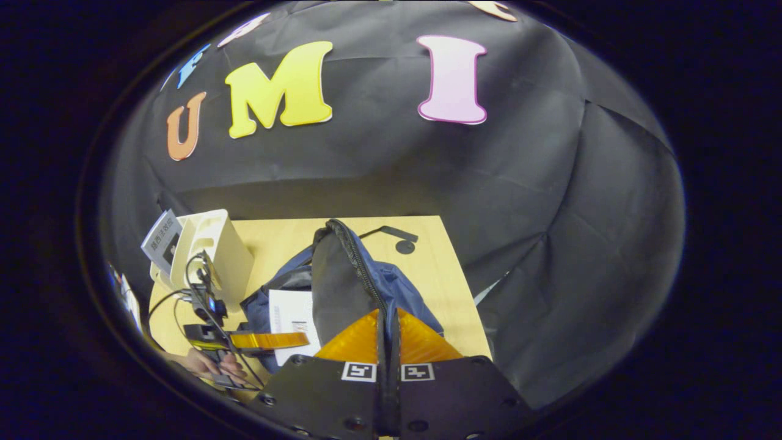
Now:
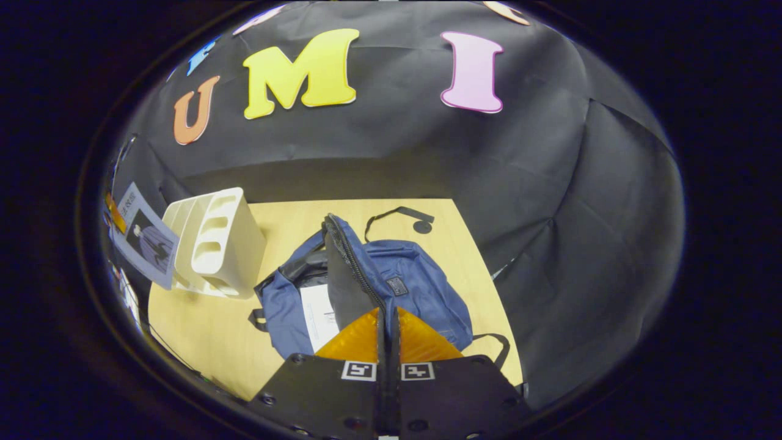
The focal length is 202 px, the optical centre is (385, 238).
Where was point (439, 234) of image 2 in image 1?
[422, 254]
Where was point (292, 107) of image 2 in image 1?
[273, 127]
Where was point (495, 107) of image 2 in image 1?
[479, 117]
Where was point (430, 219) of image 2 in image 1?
[414, 238]
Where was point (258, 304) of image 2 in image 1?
[244, 318]
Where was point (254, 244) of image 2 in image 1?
[241, 261]
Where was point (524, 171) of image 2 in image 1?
[514, 185]
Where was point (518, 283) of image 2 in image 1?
[512, 297]
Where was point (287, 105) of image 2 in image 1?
[267, 124]
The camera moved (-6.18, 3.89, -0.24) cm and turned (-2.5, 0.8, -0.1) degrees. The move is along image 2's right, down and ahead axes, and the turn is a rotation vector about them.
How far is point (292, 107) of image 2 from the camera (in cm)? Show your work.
Match in image 1: (273, 127)
Lens distortion: too large to triangulate
Depth by eye ≈ 40.2 cm
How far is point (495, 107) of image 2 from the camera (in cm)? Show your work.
Match in image 1: (479, 117)
Lens distortion: too large to triangulate
Depth by eye ≈ 35.0 cm
